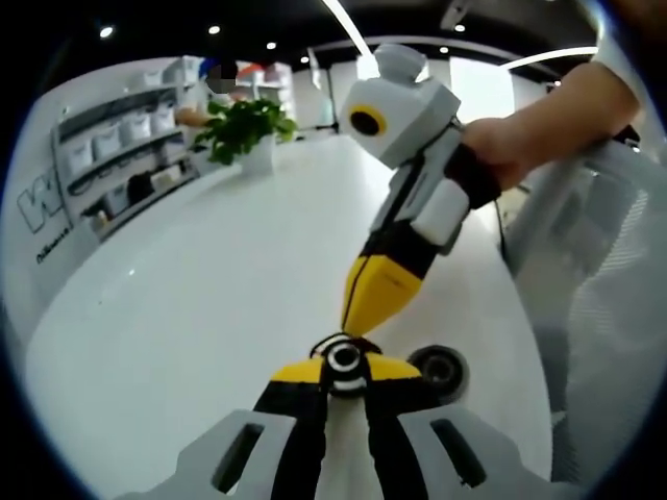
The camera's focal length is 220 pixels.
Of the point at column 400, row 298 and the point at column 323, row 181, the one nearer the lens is the point at column 400, row 298.
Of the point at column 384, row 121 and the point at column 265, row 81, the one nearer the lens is the point at column 384, row 121.
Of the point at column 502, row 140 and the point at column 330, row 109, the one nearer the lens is the point at column 502, row 140.
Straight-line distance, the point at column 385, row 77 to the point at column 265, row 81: 163 inches.
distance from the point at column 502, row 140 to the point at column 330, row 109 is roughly 82 inches
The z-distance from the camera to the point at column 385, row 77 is 4 inches.
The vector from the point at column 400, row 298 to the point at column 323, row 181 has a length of 17 inches.
